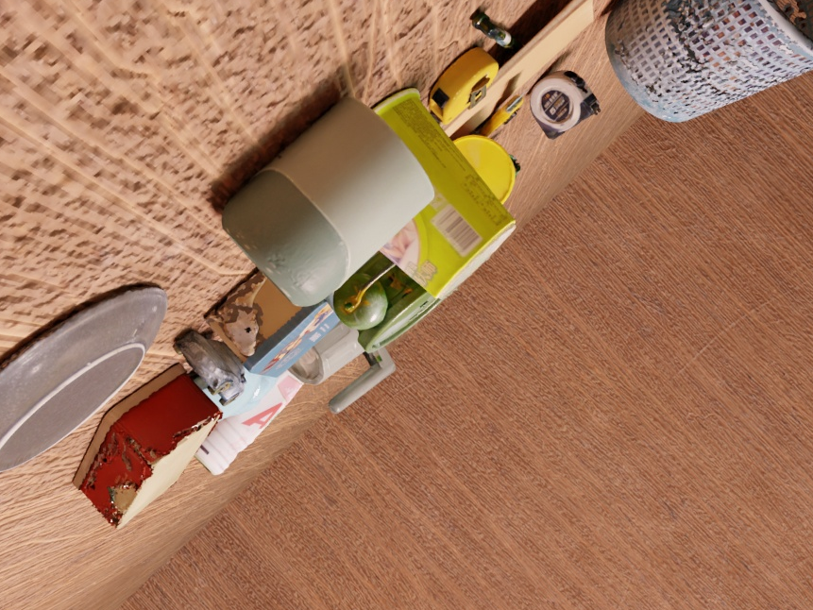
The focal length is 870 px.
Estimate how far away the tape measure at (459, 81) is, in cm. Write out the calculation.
Opposite edges: (433, 113), (491, 56)
Actual size across the line of sight ≈ 6.3 cm
Apparent size = √((491 - 433)² + (113 - 56)²) = 81 px
Distance = focal length × actual size / apparent size = 870 × 6.3 / 81 = 67.7 cm
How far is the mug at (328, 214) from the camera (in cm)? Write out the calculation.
Opposite edges: (258, 268), (401, 139)
Actual size across the line of sight ≈ 11.8 cm
Apparent size = √((401 - 258)² + (268 - 139)²) = 193 px
Distance = focal length × actual size / apparent size = 870 × 11.8 / 193 = 53.2 cm
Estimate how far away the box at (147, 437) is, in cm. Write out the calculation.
Opposite edges: (83, 494), (202, 391)
Actual size across the line of sight ≈ 13.9 cm
Apparent size = √((202 - 83)² + (494 - 391)²) = 157 px
Distance = focal length × actual size / apparent size = 870 × 13.9 / 157 = 77.0 cm
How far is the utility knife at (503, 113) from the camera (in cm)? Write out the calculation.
Opposite edges: (477, 134), (523, 95)
Actual size across the line of sight ≈ 5.8 cm
Apparent size = √((523 - 477)² + (134 - 95)²) = 60 px
Distance = focal length × actual size / apparent size = 870 × 5.8 / 60 = 84.1 cm
